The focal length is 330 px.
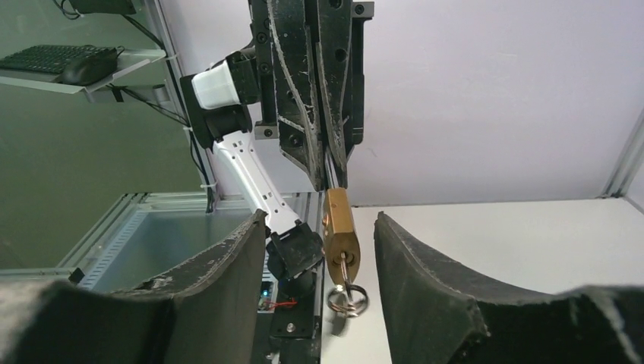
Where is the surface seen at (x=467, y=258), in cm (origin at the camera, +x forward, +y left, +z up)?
(64.8, -28.3, -15.3)

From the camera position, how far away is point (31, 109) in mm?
1207

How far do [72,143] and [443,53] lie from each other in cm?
138.3

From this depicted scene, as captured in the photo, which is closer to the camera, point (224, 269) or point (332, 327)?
point (224, 269)

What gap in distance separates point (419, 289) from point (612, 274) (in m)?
0.732

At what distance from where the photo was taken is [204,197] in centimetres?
87.7

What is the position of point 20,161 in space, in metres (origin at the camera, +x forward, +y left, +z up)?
(1.330, 1.247, 0.083)

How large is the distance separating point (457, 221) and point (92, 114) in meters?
1.299

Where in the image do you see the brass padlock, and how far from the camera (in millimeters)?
[339,231], 117 millimeters

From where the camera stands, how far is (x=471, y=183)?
0.836 meters

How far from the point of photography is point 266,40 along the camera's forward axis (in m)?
0.206

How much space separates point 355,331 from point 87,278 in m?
0.560

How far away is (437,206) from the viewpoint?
78.9cm

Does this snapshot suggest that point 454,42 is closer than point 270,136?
No

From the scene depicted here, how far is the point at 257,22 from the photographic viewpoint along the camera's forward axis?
0.664 feet

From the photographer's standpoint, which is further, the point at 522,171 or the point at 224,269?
the point at 522,171

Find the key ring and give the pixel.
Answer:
[346, 299]

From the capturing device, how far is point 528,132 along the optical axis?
2.470ft

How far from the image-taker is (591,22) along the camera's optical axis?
0.622 metres
